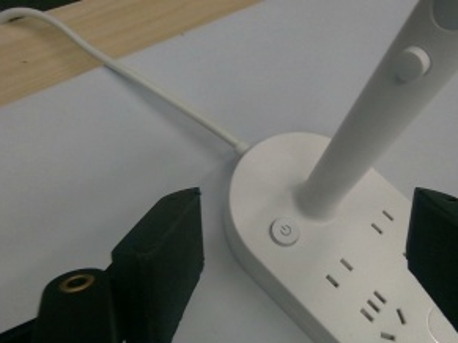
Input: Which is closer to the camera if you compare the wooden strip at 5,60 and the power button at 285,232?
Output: the power button
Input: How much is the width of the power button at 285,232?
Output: about 1.6 centimetres
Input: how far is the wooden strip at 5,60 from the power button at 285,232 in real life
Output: about 25.5 centimetres
